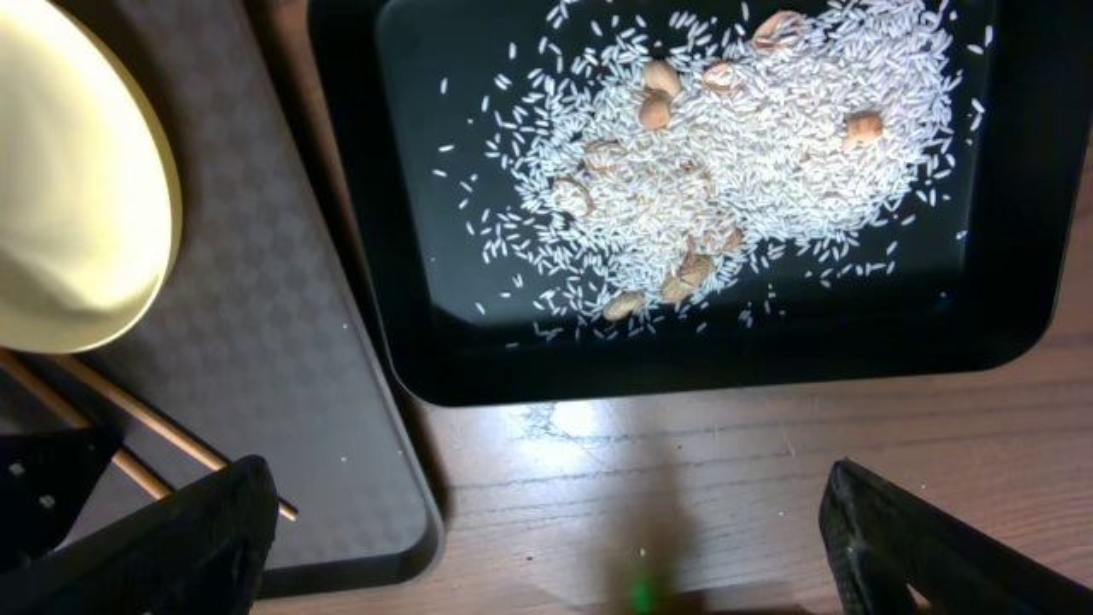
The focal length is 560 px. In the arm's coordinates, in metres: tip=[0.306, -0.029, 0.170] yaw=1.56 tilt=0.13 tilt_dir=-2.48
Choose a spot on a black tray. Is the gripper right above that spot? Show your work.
Black tray: pixel (943, 316)
Going straight down, the gripper lands at: (573, 256)
Offset right in the image ≈ 0.172 m
Offset up in the image ≈ -0.023 m
Image right, in the arm's axes = (cos(yaw), sin(yaw)) = (cos(1.56), sin(1.56)) = (0.011, 1.000)
Image up, in the arm's axes = (-sin(yaw), cos(yaw)) = (-1.000, 0.011)
Move = offset right * image right + offset up * image up = 0.172 * (0.011, 1.000) + (-0.023) * (-1.000, 0.011) = (0.025, 0.172) m
Target = tip + move = (0.306, -0.029) + (0.025, 0.172) = (0.331, 0.143) m
Length of the move = sqrt(0.025^2 + 0.172^2) = 0.174 m
Lined up (within 0.02 m)? 0.174 >= 0.02, so no
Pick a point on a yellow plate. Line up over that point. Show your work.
Yellow plate: pixel (89, 173)
Going straight down, the gripper lands at: (573, 256)
Offset right in the image ≈ -0.241 m
Offset up in the image ≈ 0.035 m
Image right, in the arm's axes = (cos(yaw), sin(yaw)) = (cos(1.56), sin(1.56)) = (0.011, 1.000)
Image up, in the arm's axes = (-sin(yaw), cos(yaw)) = (-1.000, 0.011)
Move = offset right * image right + offset up * image up = -0.241 * (0.011, 1.000) + 0.035 * (-1.000, 0.011) = (-0.038, -0.241) m
Target = tip + move = (0.306, -0.029) + (-0.038, -0.241) = (0.268, -0.270) m
Length of the move = sqrt((-0.038)^2 + (-0.241)^2) = 0.244 m
Lined up before moving (within 0.02 m)? 0.244 >= 0.02, so no
